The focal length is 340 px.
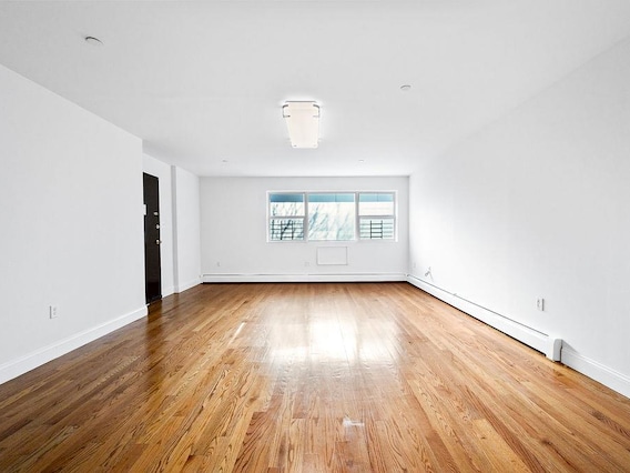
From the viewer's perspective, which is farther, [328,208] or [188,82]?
[328,208]

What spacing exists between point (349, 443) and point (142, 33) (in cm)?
266

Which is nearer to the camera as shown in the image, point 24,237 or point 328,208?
point 24,237

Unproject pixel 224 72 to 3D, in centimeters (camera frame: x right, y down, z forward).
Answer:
(-71, -128, 263)

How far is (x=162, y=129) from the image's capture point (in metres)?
4.00

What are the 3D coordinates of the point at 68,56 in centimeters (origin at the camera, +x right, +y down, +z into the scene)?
(-173, -126, 237)

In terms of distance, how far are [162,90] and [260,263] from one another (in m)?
4.93

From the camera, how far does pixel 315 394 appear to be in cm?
219

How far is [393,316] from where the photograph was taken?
4.25m

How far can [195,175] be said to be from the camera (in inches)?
284

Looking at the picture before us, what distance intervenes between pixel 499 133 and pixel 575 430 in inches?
117

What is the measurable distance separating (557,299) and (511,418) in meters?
1.40

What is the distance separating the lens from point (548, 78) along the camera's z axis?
2.72 metres

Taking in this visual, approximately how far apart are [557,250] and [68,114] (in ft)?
14.8

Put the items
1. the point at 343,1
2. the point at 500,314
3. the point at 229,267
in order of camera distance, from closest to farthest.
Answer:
1. the point at 343,1
2. the point at 500,314
3. the point at 229,267

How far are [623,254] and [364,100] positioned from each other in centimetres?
233

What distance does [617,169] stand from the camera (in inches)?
88.9

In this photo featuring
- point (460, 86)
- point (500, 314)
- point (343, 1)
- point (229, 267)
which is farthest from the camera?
point (229, 267)

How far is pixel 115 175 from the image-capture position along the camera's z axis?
3857mm

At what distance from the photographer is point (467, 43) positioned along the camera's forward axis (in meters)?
2.23

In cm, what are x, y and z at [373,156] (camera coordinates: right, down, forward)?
(95, -132, 548)

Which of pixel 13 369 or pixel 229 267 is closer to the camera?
pixel 13 369

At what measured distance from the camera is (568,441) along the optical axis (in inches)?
65.9
